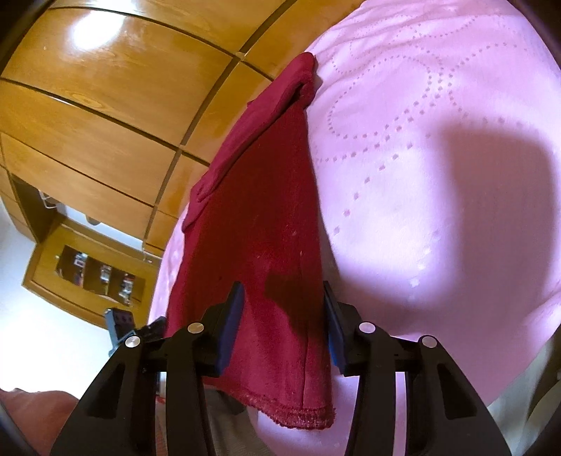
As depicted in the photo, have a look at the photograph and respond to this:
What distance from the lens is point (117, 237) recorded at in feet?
6.334

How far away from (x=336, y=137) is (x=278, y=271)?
0.353 feet

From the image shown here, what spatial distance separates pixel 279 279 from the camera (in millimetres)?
135

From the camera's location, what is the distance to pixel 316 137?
6.83 inches

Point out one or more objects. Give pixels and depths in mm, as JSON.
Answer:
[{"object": "bedspread", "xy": [438, 175], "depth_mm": 77}]

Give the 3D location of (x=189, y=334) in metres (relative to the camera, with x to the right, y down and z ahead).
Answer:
(-0.035, 0.037, 0.072)

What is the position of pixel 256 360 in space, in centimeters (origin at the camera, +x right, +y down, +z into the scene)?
(-1.5, 8.0, 12.4)

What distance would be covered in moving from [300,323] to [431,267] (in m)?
0.070

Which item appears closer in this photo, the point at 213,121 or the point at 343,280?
the point at 343,280

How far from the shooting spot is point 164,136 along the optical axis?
1.977ft

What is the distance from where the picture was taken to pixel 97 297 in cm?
197.7

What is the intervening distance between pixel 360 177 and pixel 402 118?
0.049m

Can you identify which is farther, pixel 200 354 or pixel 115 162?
pixel 115 162

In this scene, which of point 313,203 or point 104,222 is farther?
point 104,222

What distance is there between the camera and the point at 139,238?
1073mm

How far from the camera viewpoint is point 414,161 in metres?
0.089

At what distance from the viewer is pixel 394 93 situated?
4.44 inches

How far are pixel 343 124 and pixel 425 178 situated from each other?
0.301 ft
